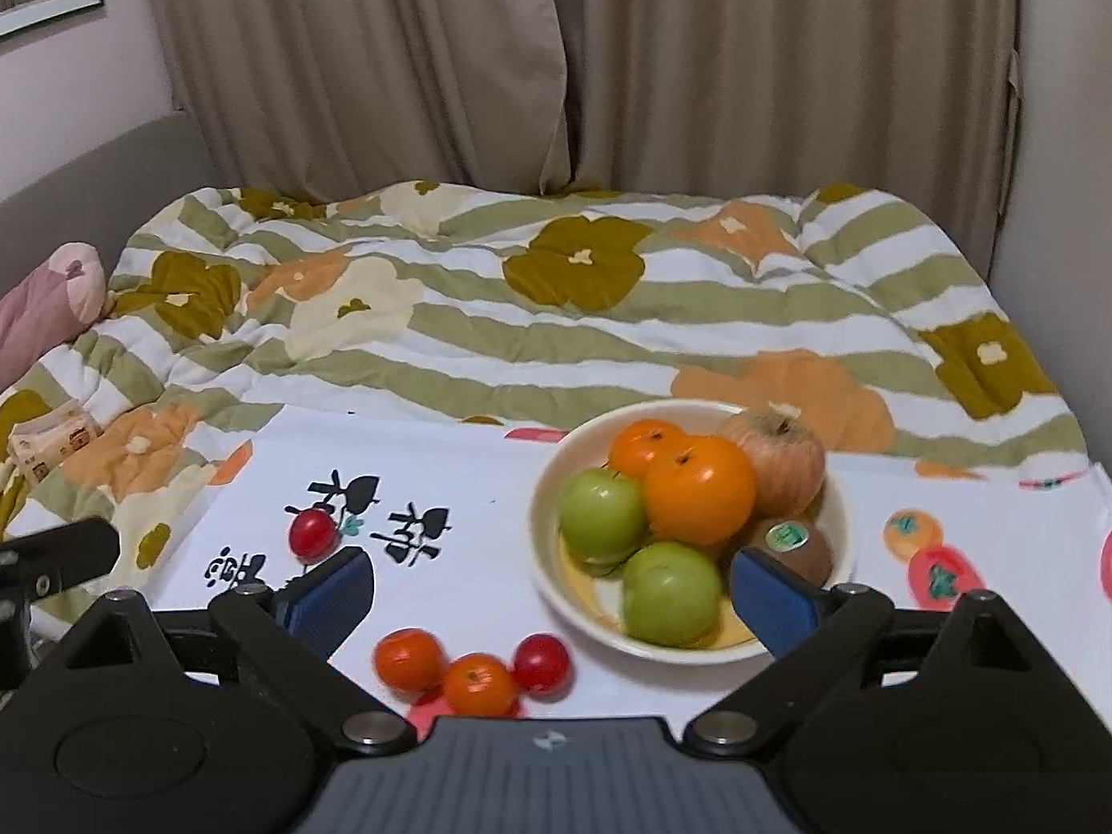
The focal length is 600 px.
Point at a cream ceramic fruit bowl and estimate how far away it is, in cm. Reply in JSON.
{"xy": [589, 594], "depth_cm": 33.3}
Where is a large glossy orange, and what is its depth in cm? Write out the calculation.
Location: (700, 493)
Edge pixels: (643, 491), (755, 491)
Apparent span = 755 − 643 = 112 px
True span ≈ 5.8 cm
Depth = focal length × true span / apparent span = 600 × 5.8 / 112 = 31.1 cm
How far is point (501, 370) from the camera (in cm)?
84.9
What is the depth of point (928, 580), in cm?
30.9
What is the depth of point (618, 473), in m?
0.336
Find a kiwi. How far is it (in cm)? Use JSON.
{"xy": [789, 540], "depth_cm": 29.7}
